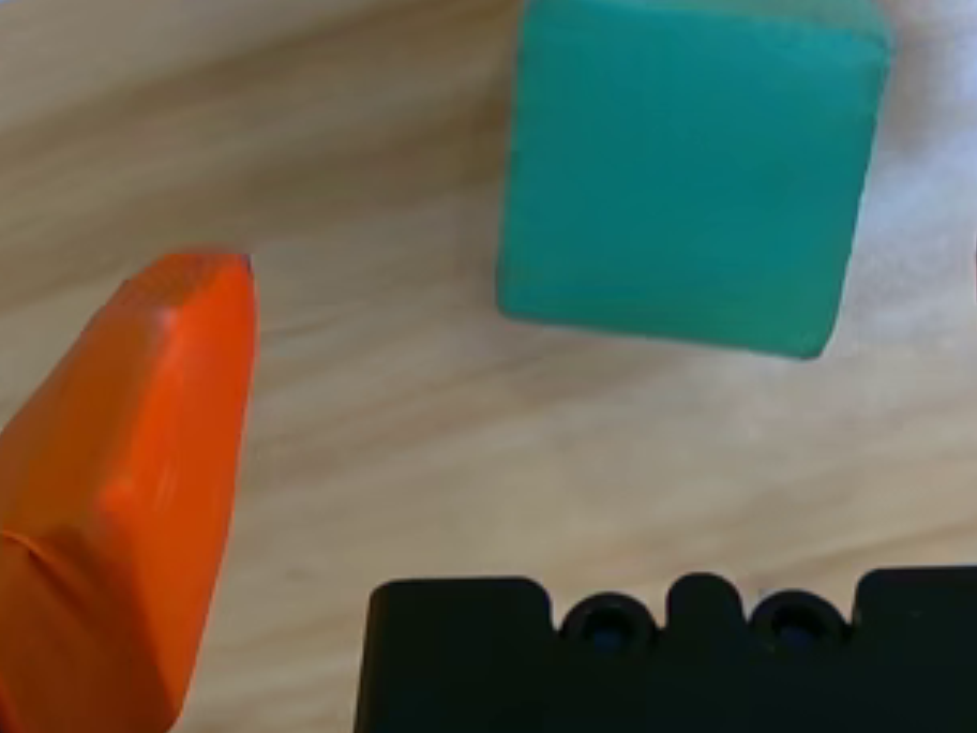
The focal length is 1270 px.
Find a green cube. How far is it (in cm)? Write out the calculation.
Position in the image: (695, 88)
Endpoints: (515, 119), (865, 166)
Apparent size = sqrt((865 - 515)^2 + (166 - 119)^2) = 353 px
Actual size: about 4.0 cm
Distance = focal length * actual size / apparent size = 1270 * 4.0 / 353 = 14.4 cm
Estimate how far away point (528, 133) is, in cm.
14.4
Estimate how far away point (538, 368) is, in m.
0.200
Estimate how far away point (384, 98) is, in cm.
18.6
